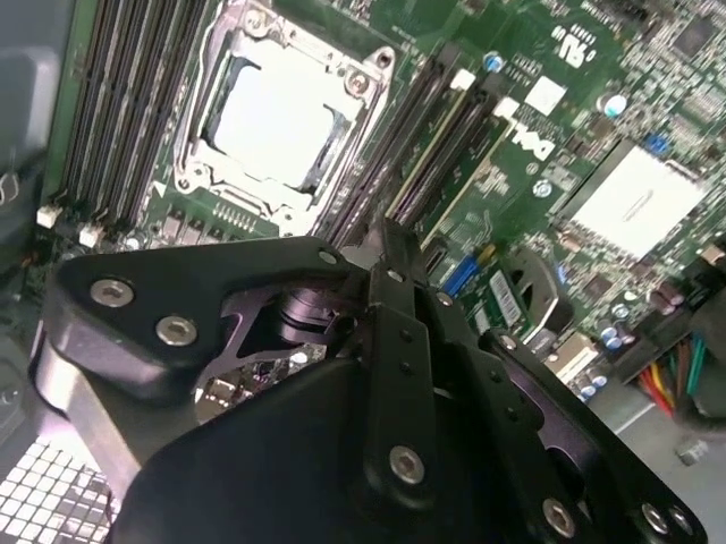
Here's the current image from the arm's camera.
Distance from camera to the seated stick at [459, 163] minus distance to the point at [500, 387]: what is it?
a. 2.3 inches
b. 3.9 inches
=> b
From the camera, how far is the point at [320, 146]?
a. 17.1 inches
b. 1.6 inches
c. 7.8 inches
d. 3.6 inches
=> c
Say the depth of the point at [49, 161].
a. 17.8 inches
b. 8.3 inches
=> b
What's the distance from my viewpoint to the point at [64, 158]?
a. 8.3 inches
b. 4.9 inches
=> a
Estimate the true distance between the point at [49, 161] and the seated stick at [459, 163].
a. 4.9 inches
b. 7.6 inches
=> b
Kindly provide the distance between the point at [320, 146] and the point at [568, 170].
a. 4.5 inches
b. 2.5 inches
c. 8.1 inches
=> a
So how far away from us is the point at [288, 180] in this picture?
a. 8.1 inches
b. 16.4 inches
c. 33.0 inches
d. 66.3 inches
=> a
